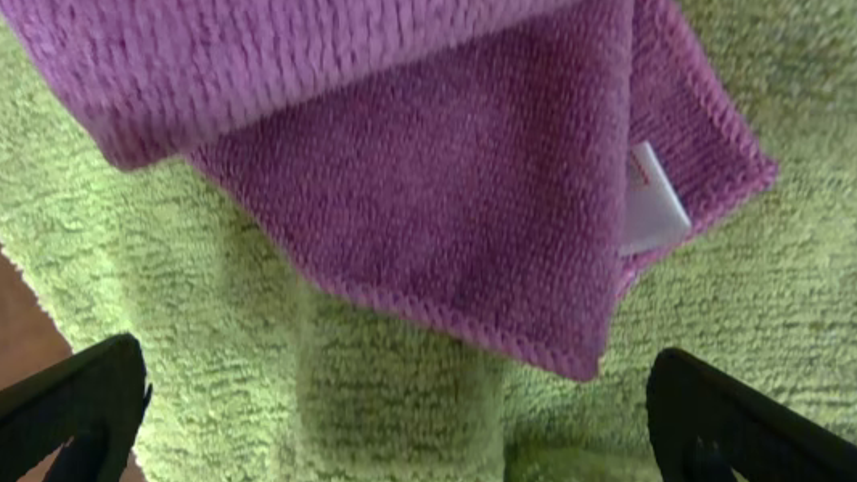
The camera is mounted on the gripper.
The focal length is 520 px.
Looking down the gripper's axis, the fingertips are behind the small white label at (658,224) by 16 mm.
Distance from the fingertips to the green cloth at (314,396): 16 mm.
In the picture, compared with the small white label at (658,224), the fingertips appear lower.
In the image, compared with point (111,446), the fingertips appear higher.
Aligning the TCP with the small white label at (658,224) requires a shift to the right.
